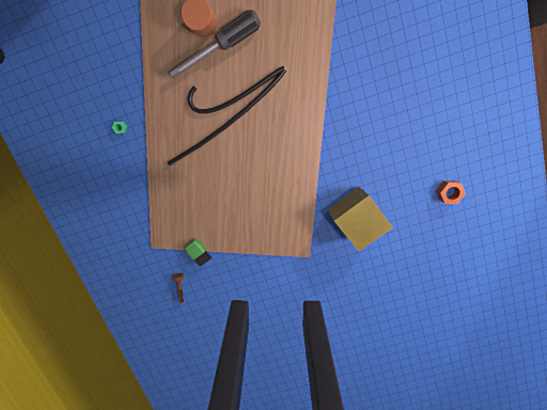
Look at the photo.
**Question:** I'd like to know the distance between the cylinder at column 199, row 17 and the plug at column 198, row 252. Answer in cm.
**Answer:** 25.9 cm

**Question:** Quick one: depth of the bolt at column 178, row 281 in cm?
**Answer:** 42.6 cm

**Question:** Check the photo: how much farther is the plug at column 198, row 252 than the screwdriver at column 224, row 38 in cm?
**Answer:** 7.3 cm

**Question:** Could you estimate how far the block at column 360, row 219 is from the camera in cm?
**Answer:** 36.6 cm

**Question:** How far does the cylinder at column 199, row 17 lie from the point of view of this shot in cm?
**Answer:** 31.8 cm

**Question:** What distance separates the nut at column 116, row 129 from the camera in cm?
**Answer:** 37.8 cm

